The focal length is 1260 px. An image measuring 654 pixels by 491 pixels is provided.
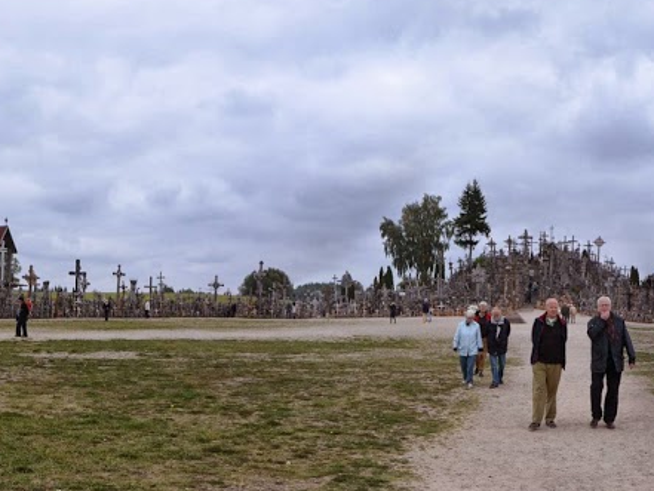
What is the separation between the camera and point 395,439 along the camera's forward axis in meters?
15.6

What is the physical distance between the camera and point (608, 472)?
44.0 feet

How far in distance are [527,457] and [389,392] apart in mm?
6889

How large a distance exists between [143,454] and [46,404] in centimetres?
470

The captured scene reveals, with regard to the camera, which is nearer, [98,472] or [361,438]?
[98,472]

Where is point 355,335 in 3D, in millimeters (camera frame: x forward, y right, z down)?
(42246, 891, 3023)

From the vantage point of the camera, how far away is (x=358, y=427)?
54.4ft

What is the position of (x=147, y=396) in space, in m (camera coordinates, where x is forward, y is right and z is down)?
(19.40, -2.79, 2.35)

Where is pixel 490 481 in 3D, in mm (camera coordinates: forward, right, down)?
(12800, 1613, 2362)

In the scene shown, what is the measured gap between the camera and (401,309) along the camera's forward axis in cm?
7101

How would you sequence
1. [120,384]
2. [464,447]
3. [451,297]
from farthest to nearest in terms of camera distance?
[451,297]
[120,384]
[464,447]

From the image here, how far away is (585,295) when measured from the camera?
70.8m

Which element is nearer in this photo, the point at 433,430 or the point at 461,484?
the point at 461,484

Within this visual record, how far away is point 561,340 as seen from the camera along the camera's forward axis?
16.0m

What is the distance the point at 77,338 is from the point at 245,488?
24.3m

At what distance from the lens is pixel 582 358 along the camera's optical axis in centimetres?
3106

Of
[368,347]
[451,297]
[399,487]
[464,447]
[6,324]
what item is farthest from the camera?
[451,297]

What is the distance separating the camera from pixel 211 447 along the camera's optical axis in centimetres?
1455

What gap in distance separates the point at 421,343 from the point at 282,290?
1367 inches

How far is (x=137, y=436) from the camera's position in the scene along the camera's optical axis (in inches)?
597

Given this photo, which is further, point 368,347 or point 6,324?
point 6,324

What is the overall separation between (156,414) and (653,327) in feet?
142

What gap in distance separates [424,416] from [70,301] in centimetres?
4771
